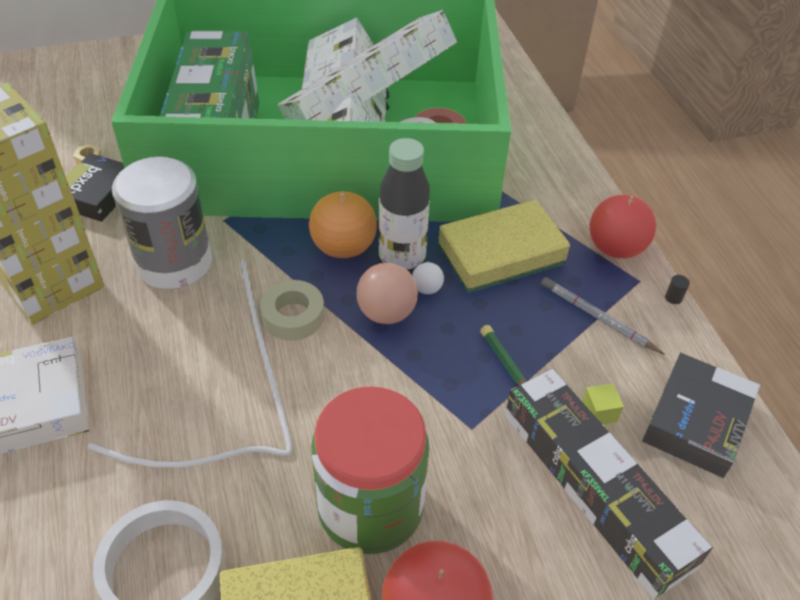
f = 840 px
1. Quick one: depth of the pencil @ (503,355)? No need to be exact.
76 centimetres
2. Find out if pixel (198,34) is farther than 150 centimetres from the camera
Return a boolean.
false
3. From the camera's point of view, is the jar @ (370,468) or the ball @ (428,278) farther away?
the ball
